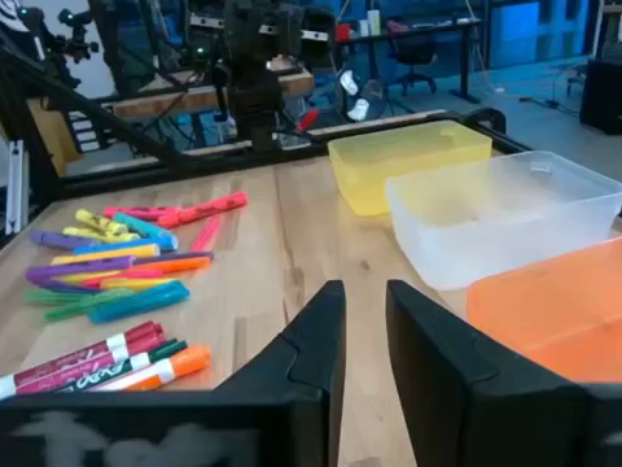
fingertip plane to the pink marker at x=1, y=387 = 147 mm.
the yellow marker at x=148, y=251 forward distance from tips along the gripper's pointing direction = 339 mm.
gripper line to the pink marker at x=1, y=387, vertical (wrist cam) = Down: 156 mm.
lateral correction for the pink marker at x=1, y=387 = Left: 248 mm.
